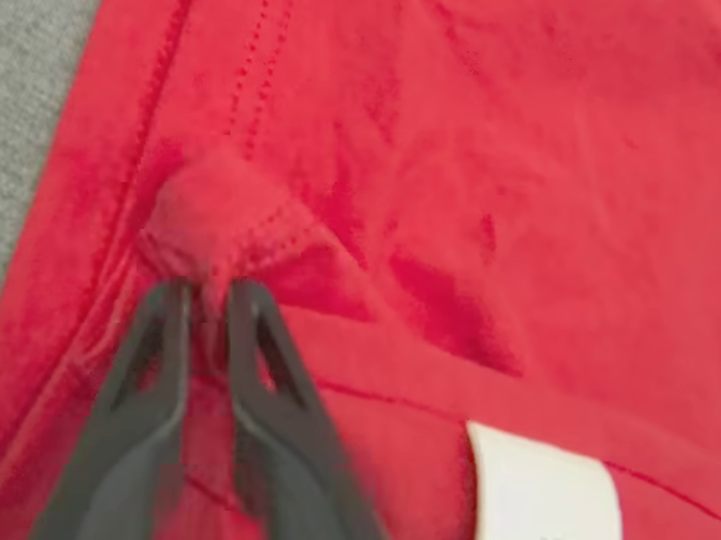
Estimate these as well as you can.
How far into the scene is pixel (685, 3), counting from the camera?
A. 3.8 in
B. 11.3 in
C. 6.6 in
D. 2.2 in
C. 6.6 in

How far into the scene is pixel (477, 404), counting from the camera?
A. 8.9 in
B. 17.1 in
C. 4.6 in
C. 4.6 in

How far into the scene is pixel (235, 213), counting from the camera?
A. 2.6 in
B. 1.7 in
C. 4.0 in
C. 4.0 in

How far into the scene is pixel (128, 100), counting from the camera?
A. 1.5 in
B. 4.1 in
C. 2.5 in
B. 4.1 in

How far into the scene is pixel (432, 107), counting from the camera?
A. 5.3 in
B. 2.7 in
A. 5.3 in

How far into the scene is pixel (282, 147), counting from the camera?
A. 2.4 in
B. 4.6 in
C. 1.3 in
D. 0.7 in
B. 4.6 in

